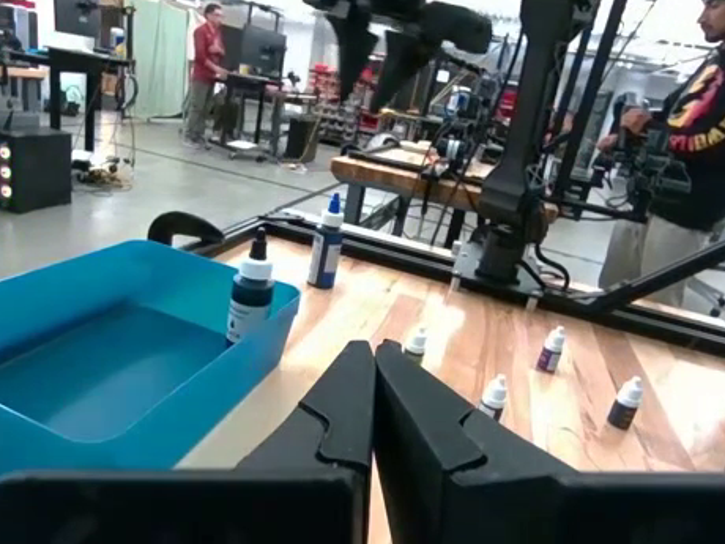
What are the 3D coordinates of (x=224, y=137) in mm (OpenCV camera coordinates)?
(-1327, -1281, 4830)

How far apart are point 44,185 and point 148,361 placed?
315.5 cm

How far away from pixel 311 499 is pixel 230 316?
0.423 meters

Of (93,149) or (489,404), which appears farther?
(93,149)

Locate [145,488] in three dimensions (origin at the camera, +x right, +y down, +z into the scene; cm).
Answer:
(-1.4, 1.4, 3.3)

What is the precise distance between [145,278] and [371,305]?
26.9 cm

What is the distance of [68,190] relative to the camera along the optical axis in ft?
10.362

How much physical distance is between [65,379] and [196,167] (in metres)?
4.383

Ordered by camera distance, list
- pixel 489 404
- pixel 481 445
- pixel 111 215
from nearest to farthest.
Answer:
1. pixel 481 445
2. pixel 489 404
3. pixel 111 215

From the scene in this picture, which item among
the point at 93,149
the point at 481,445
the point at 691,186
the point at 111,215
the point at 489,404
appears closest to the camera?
the point at 481,445

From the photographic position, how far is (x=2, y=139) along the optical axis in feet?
9.000

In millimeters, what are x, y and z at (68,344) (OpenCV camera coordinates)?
(-249, 61, 415)

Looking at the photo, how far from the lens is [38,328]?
1.321 ft

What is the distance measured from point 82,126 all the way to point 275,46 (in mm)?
1814

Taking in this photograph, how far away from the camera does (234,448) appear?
34.8cm

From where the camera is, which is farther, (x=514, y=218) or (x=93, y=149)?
(x=93, y=149)

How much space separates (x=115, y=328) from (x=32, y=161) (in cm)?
304.3

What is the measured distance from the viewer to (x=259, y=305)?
0.424 meters

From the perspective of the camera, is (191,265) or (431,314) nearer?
(191,265)

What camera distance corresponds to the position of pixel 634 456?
1.426ft

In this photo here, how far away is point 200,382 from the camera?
12.52 inches

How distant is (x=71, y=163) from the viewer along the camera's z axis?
10.529ft

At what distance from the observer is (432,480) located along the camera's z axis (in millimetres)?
63
